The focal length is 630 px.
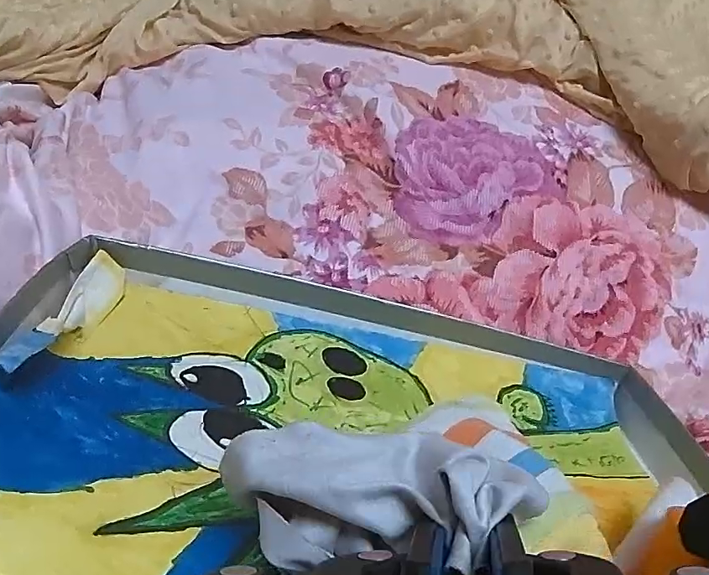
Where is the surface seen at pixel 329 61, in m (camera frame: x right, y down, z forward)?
(-0.026, -0.189, 0.502)

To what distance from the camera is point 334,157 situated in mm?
449

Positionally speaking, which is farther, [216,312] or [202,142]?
[202,142]

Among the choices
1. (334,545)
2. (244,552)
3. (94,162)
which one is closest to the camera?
(334,545)

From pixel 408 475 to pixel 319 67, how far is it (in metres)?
0.417

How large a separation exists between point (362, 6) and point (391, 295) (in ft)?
0.859

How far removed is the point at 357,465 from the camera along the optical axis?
5.99 inches

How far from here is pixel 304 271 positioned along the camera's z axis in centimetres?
40.3

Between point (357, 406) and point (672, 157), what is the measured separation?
34.3 centimetres

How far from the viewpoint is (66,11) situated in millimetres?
494

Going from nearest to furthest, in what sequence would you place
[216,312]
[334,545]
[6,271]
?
[334,545] < [6,271] < [216,312]

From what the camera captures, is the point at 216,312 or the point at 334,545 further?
the point at 216,312

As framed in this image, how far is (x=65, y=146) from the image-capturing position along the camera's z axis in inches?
15.53

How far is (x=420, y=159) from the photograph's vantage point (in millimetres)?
464

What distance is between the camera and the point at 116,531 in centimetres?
20.0

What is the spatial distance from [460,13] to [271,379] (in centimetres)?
36.8

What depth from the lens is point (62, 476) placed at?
0.214 metres

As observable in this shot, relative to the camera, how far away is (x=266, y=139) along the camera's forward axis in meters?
0.442

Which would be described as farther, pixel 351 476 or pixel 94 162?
pixel 94 162

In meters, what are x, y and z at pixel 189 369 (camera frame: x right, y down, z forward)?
(-0.083, 0.038, 0.305)

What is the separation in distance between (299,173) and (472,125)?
150 mm

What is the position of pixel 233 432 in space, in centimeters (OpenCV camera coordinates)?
(-5.5, 6.3, 27.2)

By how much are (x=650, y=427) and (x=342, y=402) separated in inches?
7.47
